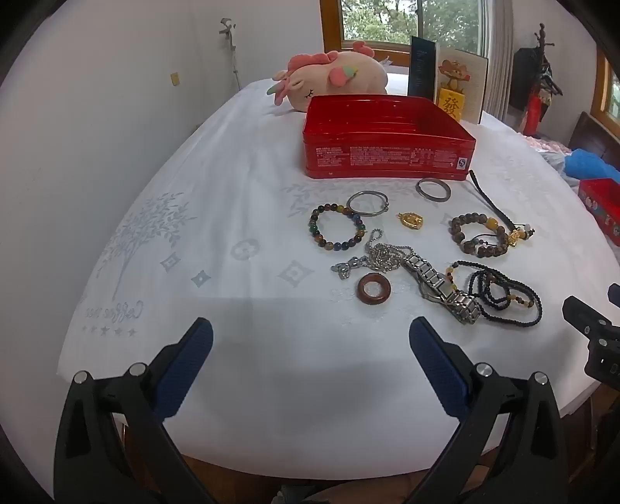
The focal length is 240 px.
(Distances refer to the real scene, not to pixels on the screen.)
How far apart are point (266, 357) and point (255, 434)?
0.217ft

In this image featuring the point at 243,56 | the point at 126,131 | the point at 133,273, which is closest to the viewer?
the point at 133,273

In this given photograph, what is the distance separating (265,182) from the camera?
33.6 centimetres

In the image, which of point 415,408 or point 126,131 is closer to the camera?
point 415,408

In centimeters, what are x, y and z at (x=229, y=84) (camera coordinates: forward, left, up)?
(146.3, 65.4, 136.8)

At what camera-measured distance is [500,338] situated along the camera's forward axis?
153mm

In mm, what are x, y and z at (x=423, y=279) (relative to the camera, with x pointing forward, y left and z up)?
(198, -102, -22)

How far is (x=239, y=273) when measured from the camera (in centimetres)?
23.6

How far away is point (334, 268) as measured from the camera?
22.4cm

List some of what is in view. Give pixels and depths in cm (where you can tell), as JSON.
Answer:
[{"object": "pink plush toy", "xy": [333, 78], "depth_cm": 43.6}, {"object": "brown ring", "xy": [373, 289]}, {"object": "multicolour bead bracelet", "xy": [336, 228]}, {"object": "silver chain", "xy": [378, 254]}, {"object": "grey ring bangle", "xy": [433, 189]}, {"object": "metal watch", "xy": [442, 289], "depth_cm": 18.7}]

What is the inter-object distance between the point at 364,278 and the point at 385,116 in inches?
16.03

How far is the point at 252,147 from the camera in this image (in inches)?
16.76

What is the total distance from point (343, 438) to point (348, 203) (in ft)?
0.807

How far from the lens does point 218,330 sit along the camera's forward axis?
7.79 inches

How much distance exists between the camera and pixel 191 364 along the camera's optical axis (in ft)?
0.271

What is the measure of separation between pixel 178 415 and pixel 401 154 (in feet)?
1.254

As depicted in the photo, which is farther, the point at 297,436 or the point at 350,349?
the point at 350,349

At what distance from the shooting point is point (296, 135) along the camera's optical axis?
0.436 meters
